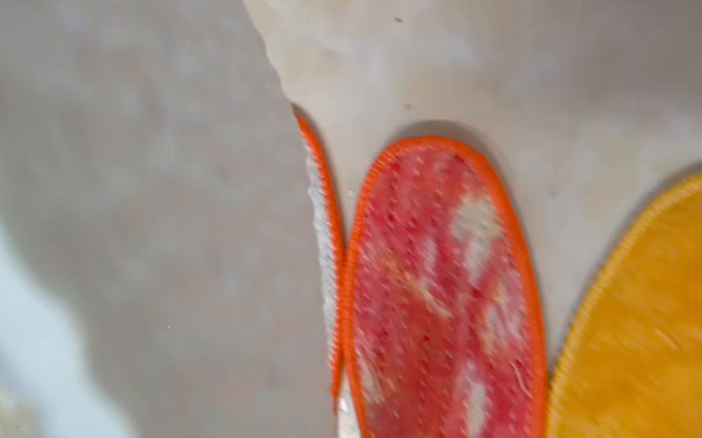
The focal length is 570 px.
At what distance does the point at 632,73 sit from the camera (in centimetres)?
19.7

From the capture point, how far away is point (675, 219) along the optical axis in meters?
0.194

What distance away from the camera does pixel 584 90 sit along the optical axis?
0.665 feet

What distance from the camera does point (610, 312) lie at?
0.203m

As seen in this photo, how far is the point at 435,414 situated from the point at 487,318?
4.2 cm

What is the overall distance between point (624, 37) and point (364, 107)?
3.73 inches

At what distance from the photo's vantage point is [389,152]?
0.218 meters

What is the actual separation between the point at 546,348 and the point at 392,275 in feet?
0.199

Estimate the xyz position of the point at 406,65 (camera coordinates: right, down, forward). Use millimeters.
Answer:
(21, -57, 223)

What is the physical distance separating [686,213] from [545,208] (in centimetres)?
4.3

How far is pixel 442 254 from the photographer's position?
218 millimetres

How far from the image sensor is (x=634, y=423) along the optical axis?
0.203 metres

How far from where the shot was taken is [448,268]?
0.218m

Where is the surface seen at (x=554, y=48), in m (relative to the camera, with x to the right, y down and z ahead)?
(0.071, -0.057, 0.205)

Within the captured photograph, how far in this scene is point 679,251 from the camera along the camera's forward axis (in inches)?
7.63

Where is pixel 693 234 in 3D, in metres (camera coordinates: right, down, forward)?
(0.110, 0.004, 0.192)
